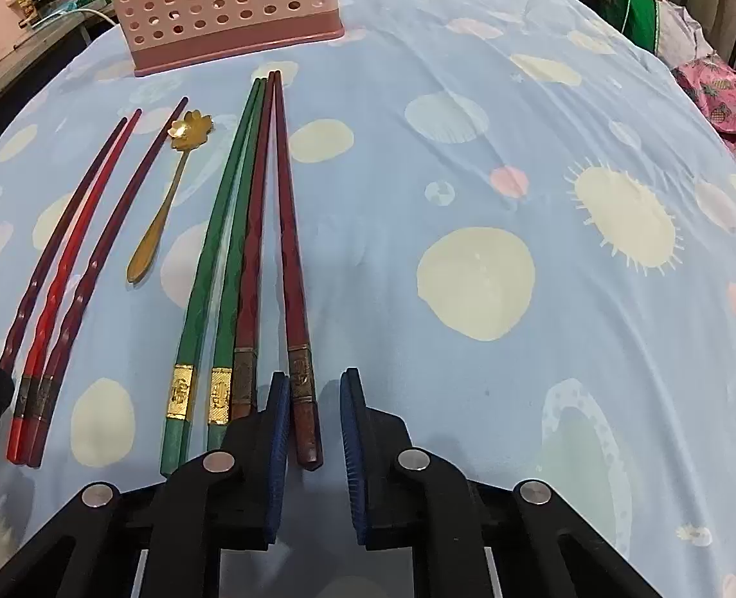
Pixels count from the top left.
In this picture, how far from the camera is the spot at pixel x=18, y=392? 118 millimetres.
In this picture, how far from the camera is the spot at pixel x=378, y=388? 125 millimetres.
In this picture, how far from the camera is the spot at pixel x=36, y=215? 179 millimetres.
